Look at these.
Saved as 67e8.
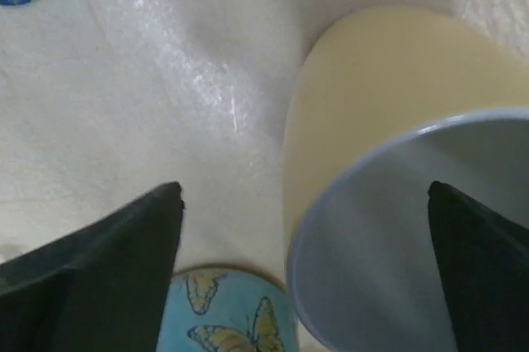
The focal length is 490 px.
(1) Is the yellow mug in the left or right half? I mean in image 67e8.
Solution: right
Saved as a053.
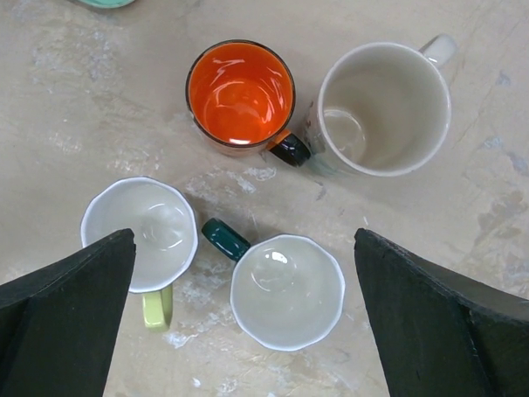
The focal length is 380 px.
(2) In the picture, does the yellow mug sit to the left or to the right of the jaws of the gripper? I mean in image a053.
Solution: left
